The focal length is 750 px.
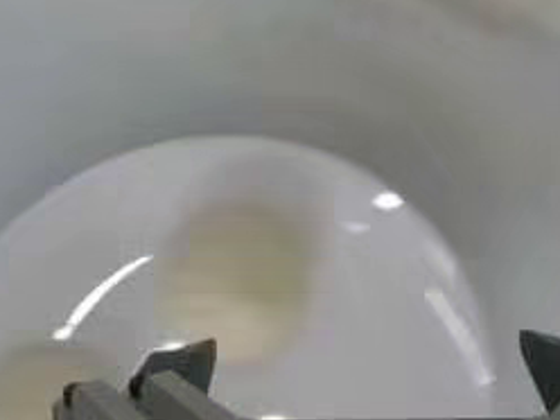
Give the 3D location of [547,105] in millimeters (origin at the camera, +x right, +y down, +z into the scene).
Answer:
(170, -66, 456)

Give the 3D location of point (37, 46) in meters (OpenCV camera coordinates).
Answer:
(-0.122, -0.083, 0.385)

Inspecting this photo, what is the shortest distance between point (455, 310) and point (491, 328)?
0.052 metres

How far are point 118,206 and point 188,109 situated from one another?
6.6cm

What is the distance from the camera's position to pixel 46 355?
1.276 ft

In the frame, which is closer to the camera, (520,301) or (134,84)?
(134,84)

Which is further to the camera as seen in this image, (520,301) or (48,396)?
(520,301)

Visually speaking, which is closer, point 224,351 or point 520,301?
point 224,351

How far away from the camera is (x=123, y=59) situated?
395 millimetres

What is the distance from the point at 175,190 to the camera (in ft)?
1.261

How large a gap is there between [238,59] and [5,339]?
0.186 m

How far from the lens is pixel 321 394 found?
1.411ft

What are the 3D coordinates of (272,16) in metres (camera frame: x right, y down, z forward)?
(-0.004, -0.107, 0.411)

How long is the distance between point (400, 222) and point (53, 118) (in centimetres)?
19.1

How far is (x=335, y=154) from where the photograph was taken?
42.6cm

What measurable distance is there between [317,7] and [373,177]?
0.334 feet

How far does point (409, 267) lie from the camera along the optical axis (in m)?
0.416

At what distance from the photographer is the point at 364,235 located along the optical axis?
16.15 inches

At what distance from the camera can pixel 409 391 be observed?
1.430 ft

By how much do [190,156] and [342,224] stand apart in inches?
3.59

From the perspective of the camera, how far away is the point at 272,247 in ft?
1.349
